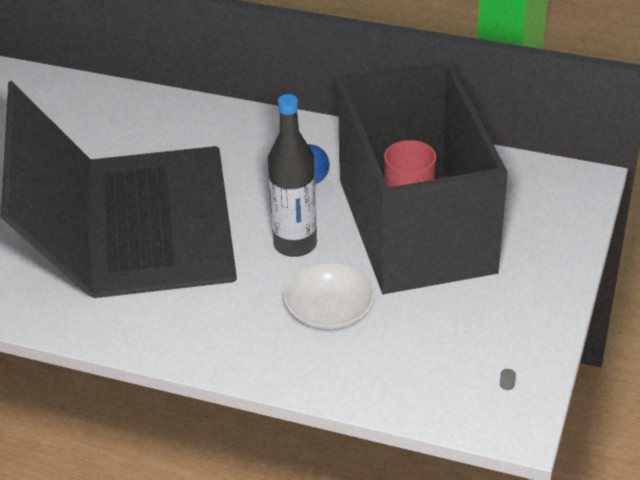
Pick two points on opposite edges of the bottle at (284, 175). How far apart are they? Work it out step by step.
Real size ≈ 7.3 cm
Edge pixels: (269, 177), (314, 174)
Size in the image = sqrt((314 - 269)^2 + (177 - 174)^2) = 45 px
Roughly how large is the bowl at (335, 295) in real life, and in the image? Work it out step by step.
Real size ≈ 14.4 cm
Edge pixels: (284, 295), (373, 295)
Size in the image = 373 - 284 = 89 px
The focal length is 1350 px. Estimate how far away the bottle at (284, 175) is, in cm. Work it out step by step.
Distance from the camera = focal length * real size / size in the image = 1350 * 7.3 / 45 = 219.0 cm
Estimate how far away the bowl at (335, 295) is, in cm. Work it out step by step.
Distance from the camera = focal length * real size / size in the image = 1350 * 14.4 / 89 = 218.4 cm
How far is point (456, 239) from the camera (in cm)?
215.9
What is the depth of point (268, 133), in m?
2.53
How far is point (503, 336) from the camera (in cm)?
213.0
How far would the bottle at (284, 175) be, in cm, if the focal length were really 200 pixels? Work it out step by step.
Distance from the camera = focal length * real size / size in the image = 200 * 7.3 / 45 = 32.4 cm
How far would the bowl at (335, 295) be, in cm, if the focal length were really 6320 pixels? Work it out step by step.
Distance from the camera = focal length * real size / size in the image = 6320 * 14.4 / 89 = 1022.6 cm
